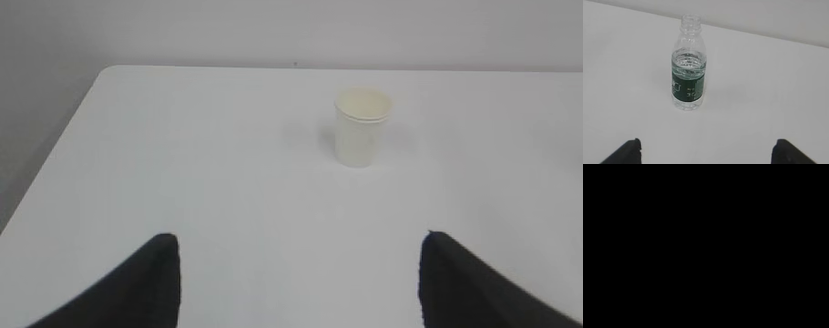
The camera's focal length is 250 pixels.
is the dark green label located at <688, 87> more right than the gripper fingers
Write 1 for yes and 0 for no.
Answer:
0
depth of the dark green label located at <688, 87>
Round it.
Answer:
The camera is separated from the dark green label located at <688, 87> by 17 inches.
